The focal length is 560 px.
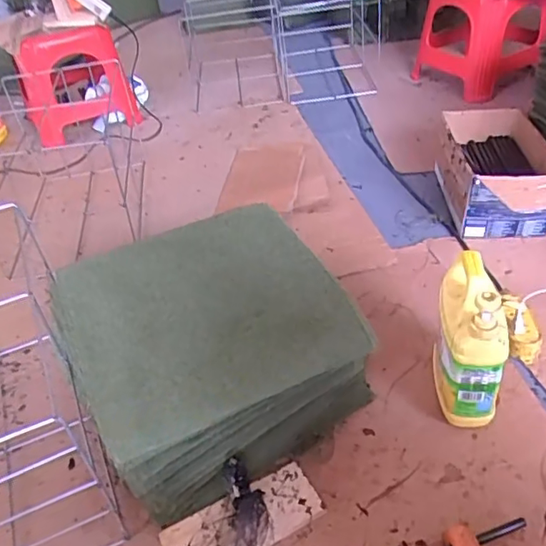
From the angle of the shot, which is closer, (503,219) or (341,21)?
(503,219)

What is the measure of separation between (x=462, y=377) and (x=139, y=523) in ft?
1.477

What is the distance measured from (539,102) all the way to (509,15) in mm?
489

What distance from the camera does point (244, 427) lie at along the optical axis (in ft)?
2.308

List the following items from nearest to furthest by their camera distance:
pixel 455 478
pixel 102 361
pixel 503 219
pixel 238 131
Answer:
pixel 102 361, pixel 455 478, pixel 503 219, pixel 238 131

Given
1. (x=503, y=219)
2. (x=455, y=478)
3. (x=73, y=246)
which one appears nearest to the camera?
(x=455, y=478)

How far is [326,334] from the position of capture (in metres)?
0.692

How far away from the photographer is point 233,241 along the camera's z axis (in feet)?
2.629

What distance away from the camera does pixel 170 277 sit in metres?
0.748

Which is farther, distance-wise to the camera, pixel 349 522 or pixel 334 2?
pixel 334 2

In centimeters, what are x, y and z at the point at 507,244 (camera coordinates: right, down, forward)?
(45.1, -5.4, 108.1)

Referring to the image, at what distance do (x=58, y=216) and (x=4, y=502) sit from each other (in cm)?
73.0

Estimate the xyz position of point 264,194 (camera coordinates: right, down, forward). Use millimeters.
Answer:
(-20, -178, 1271)

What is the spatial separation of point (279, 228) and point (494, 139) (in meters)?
0.675

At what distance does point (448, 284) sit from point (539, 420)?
0.789 ft

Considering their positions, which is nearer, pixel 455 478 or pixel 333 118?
pixel 455 478

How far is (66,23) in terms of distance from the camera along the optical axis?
1.445 m

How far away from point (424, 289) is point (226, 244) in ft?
1.325

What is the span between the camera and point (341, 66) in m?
1.809

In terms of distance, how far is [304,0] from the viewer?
5.434ft

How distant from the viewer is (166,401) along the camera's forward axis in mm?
630

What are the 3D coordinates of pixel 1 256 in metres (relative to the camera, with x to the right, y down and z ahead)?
(-0.553, -0.034, 1.148)

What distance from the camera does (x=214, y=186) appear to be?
4.355ft
